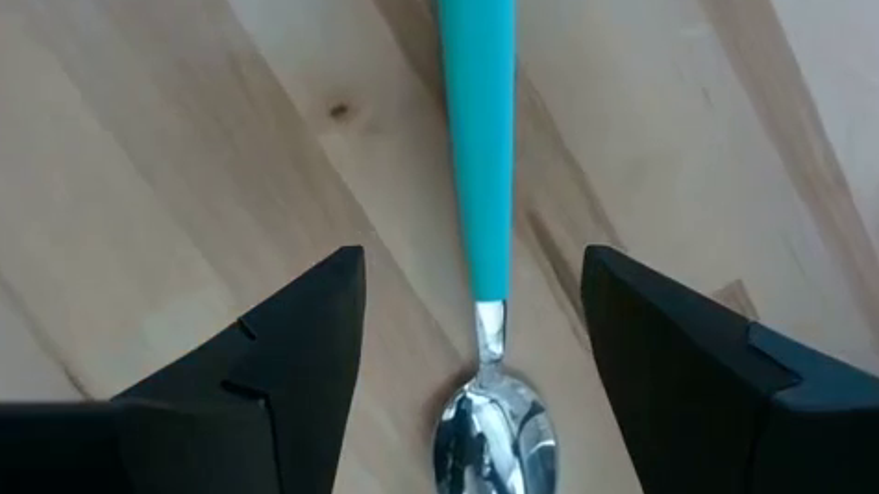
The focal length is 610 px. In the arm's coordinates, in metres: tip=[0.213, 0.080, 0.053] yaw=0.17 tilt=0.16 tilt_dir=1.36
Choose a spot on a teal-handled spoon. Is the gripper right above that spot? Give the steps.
Teal-handled spoon: at (476, 198)
Spot straight below the gripper: (460, 204)
Gap right in the image ≈ 0.004 m
Gap up in the image ≈ 0.001 m
Image right, in the arm's axes = (cos(yaw), sin(yaw)) = (cos(0.17), sin(0.17)) = (0.986, 0.169)
Image up, in the arm's axes = (-sin(yaw), cos(yaw)) = (-0.169, 0.986)
Move = gap right × image right + gap up × image up = 0.004 × (0.986, 0.169) + 0.001 × (-0.169, 0.986) = (0.004, 0.002) m
Goal = tip + move = (0.213, 0.080) + (0.004, 0.002) = (0.217, 0.082) m
Length of the move = √(0.004² + 0.002²) = 0.004 m
Lined up (within 0.02 m)? 0.004 < 0.02, so yes
